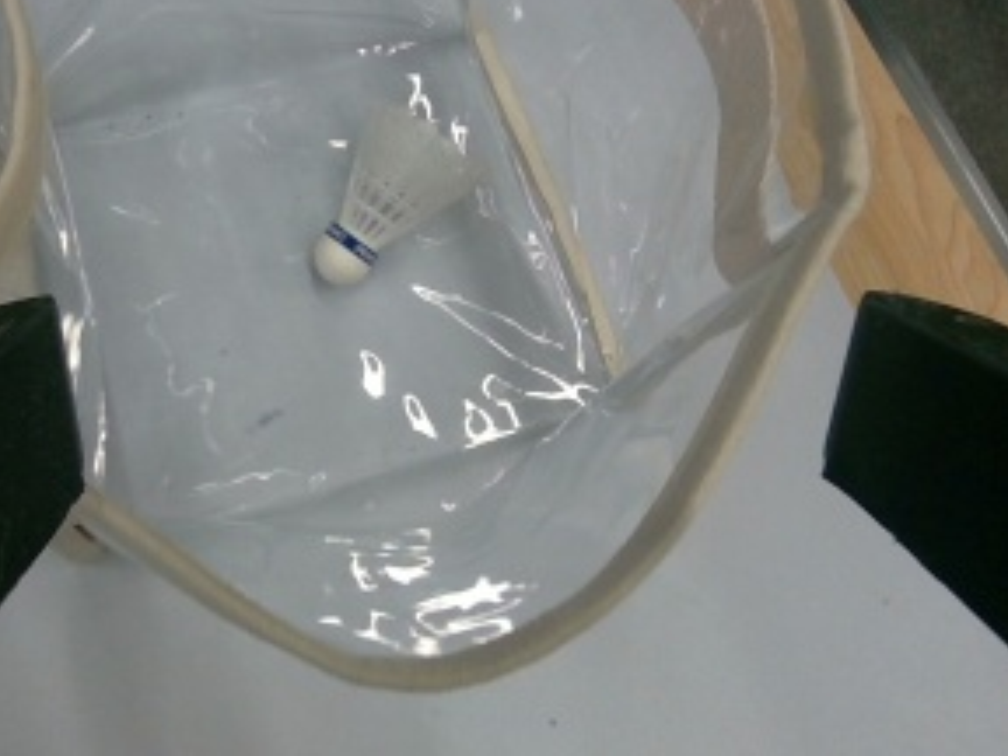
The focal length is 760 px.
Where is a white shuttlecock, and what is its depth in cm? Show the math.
Pixel: (418, 173)
Edge pixels: (315, 260), (439, 136)
Size in pixels = sqrt((439 - 315)^2 + (260 - 136)^2) = 175 px
Actual size: about 8.7 cm
Depth = focal length * actual size / size in pixels = 760 * 8.7 / 175 = 37.8 cm
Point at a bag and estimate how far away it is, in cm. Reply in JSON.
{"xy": [407, 453], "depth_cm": 32.9}
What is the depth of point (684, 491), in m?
0.132
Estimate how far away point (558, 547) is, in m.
0.322
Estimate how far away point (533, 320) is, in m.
0.347
